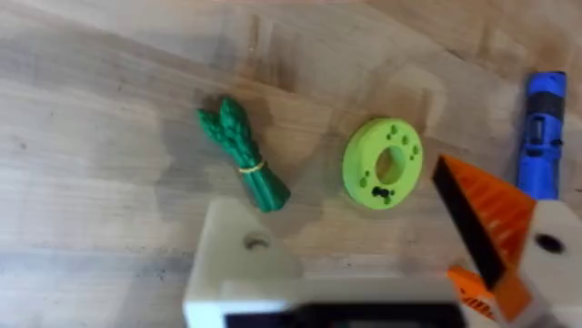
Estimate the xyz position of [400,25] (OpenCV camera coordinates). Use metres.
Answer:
(0.107, -0.135, 0.316)

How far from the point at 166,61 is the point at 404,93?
226mm

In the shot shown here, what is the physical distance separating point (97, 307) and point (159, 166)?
0.350 ft

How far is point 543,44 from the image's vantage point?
0.429m

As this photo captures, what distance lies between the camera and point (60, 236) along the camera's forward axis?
0.706 ft

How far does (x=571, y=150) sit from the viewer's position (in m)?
0.508

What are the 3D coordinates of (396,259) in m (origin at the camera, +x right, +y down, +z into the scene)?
(0.118, 0.100, 0.362)

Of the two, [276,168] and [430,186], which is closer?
[276,168]

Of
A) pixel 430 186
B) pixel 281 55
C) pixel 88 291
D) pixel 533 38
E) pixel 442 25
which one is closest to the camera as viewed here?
pixel 88 291

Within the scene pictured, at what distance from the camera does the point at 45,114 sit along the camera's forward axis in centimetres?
20.2

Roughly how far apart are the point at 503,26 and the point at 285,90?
296 millimetres

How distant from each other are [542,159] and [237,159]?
1.292 feet

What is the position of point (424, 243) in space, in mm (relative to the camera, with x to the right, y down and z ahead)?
(156, 88, 380)

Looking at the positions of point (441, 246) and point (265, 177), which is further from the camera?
point (441, 246)

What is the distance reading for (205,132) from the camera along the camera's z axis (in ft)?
0.778

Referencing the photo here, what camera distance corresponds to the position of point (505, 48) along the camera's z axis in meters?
0.394

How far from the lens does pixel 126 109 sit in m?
0.222

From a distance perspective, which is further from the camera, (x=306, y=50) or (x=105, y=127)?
(x=306, y=50)

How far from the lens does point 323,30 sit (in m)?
0.279

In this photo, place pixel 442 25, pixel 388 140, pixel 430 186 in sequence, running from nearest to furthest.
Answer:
1. pixel 388 140
2. pixel 442 25
3. pixel 430 186

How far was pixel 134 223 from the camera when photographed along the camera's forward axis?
235 mm

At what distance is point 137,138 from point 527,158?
455 mm

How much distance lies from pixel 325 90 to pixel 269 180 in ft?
0.328
